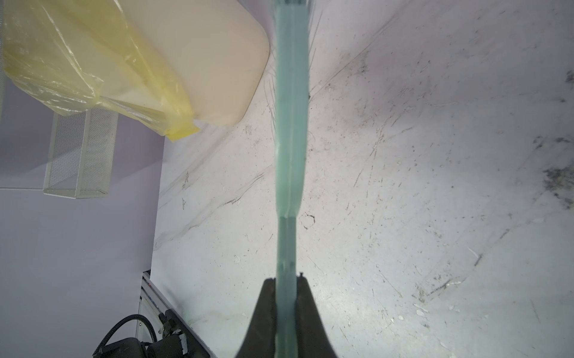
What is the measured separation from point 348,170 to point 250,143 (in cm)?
19.0

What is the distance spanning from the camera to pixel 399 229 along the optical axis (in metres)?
0.202

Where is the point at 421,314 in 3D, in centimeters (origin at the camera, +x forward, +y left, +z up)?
(18.5, -12.7, -12.1)

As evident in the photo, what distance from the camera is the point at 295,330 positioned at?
0.073 metres

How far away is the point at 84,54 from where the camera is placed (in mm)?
199

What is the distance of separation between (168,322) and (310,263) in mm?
420

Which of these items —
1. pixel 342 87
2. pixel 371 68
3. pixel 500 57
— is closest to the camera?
pixel 500 57

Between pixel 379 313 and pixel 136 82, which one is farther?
pixel 136 82

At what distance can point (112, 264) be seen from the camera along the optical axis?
1.953 ft

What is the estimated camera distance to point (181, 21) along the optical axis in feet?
0.791

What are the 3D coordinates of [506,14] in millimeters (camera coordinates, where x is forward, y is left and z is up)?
(167, -185, 123)

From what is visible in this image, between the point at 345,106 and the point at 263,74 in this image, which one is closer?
the point at 345,106

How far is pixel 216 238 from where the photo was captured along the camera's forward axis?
0.403 meters

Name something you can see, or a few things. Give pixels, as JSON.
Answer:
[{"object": "green brush", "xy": [290, 155]}]

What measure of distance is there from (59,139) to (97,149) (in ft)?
0.403

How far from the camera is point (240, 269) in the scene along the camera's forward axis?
0.349 m

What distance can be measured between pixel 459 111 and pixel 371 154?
3.20 inches

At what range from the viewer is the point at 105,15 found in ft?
0.641
